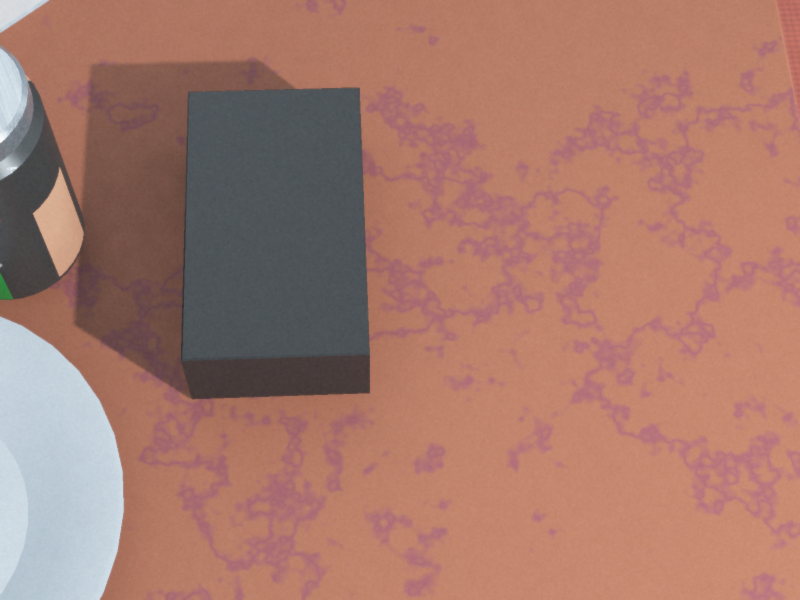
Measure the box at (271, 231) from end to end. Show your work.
True size ≈ 14.6 cm
Edge pixels: (268, 90), (276, 395)
Size in the image = √((276 - 268)² + (395 - 90)²) = 305 px
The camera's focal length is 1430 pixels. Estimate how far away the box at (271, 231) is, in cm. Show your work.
Depth = focal length × true size / size in the image = 1430 × 14.6 / 305 = 68.5 cm
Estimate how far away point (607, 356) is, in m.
0.671
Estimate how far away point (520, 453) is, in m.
0.648
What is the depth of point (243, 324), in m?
0.625
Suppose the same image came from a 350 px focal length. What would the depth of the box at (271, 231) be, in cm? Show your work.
Depth = focal length × true size / size in the image = 350 × 14.6 / 305 = 16.8 cm
